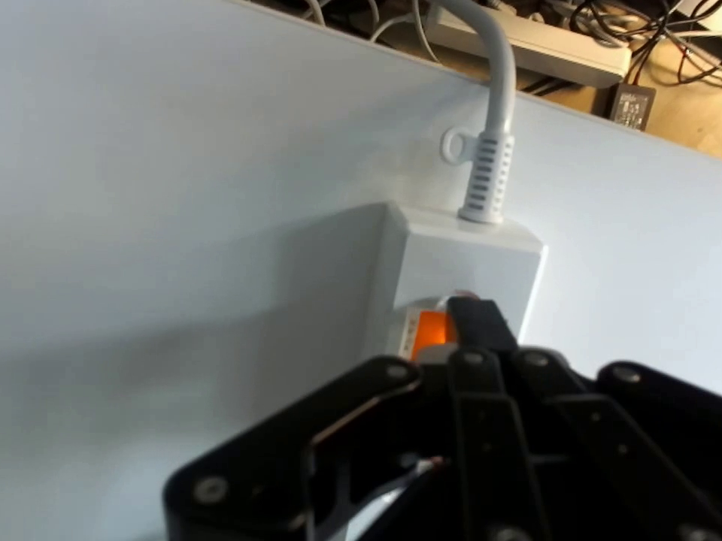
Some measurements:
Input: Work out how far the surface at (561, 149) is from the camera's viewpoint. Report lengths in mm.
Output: 199 millimeters.
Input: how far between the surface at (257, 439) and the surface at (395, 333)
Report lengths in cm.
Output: 8.2 centimeters.
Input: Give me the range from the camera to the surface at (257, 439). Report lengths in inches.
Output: 3.8 inches.
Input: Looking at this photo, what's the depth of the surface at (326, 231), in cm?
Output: 20.5 centimeters.
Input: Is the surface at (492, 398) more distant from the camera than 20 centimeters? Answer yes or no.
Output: No.
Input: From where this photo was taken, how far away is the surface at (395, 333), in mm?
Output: 173 millimeters.
